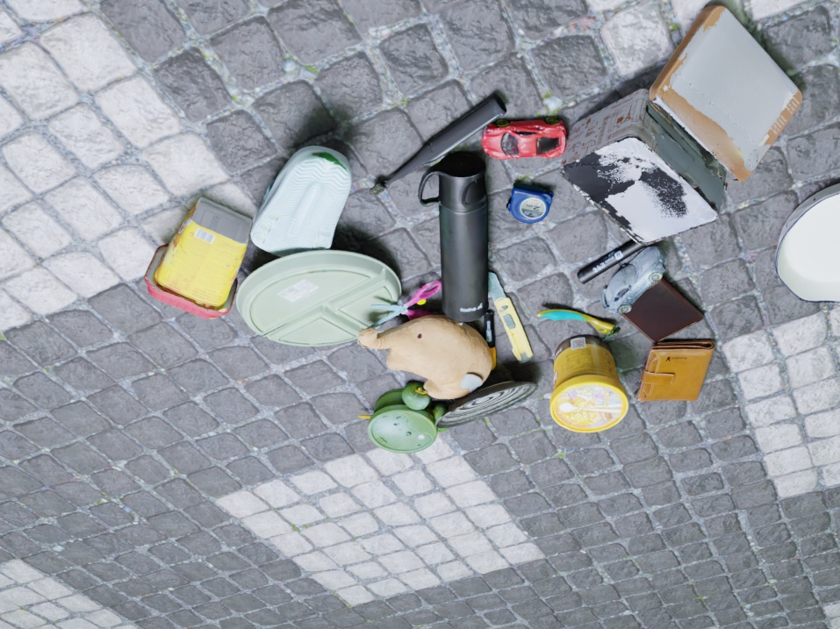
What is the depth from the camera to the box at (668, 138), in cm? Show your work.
Edge pixels: (594, 205), (768, 52)
True size across the line of sight ≈ 27.6 cm
Size in the image = sqrt((768 - 594)^2 + (205 - 52)^2) = 232 px
Focal length ≈ 810 px
Distance = focal length * true size / size in the image = 810 * 27.6 / 232 = 96.4 cm
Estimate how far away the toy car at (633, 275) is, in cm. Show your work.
Edge pixels: (661, 251), (605, 309)
True size across the line of sight ≈ 11.6 cm
Size in the image = sqrt((661 - 605)^2 + (309 - 251)^2) = 81 px
Distance = focal length * true size / size in the image = 810 * 11.6 / 81 = 116.0 cm
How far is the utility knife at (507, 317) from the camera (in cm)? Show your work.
Edge pixels: (488, 273), (530, 359)
True size across the line of sight ≈ 14.7 cm
Size in the image = sqrt((530 - 488)^2 + (359 - 273)^2) = 96 px
Distance = focal length * true size / size in the image = 810 * 14.7 / 96 = 124.0 cm
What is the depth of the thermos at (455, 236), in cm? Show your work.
Edge pixels: (451, 152), (463, 323)
True size across the line of sight ≈ 23.1 cm
Size in the image = sqrt((463 - 451)^2 + (323 - 152)^2) = 171 px
Distance = focal length * true size / size in the image = 810 * 23.1 / 171 = 109.4 cm
